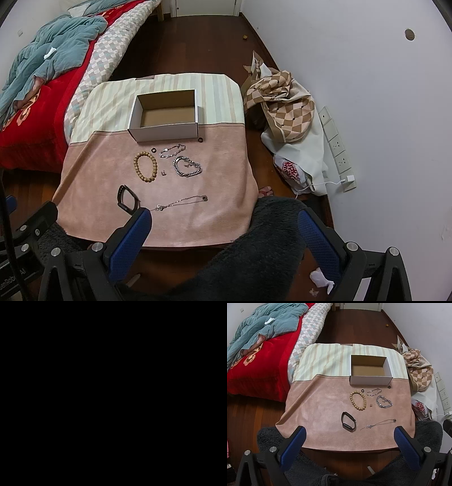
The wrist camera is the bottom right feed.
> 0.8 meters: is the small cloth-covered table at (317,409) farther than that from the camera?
No
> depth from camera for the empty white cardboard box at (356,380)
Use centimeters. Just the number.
43.3
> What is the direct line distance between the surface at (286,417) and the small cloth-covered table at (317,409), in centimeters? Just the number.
14.2
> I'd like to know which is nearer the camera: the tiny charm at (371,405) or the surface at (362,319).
tiny charm at (371,405)
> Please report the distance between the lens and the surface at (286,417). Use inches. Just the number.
16.1
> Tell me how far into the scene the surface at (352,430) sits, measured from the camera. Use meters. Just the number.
0.384
